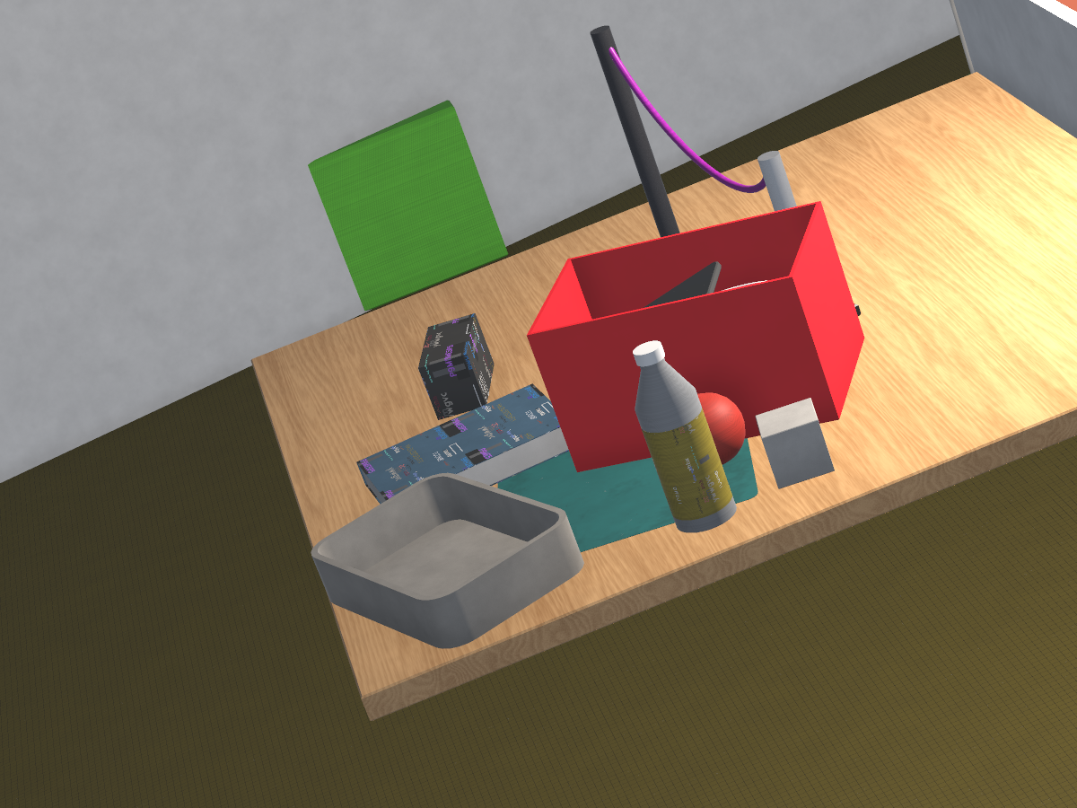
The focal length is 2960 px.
### depth of the box near <456, 366>
Close to 347 centimetres.

### depth of the bin near <448, 559>
Close to 314 centimetres.

### depth of the bottle near <680, 444>
Close to 296 centimetres.

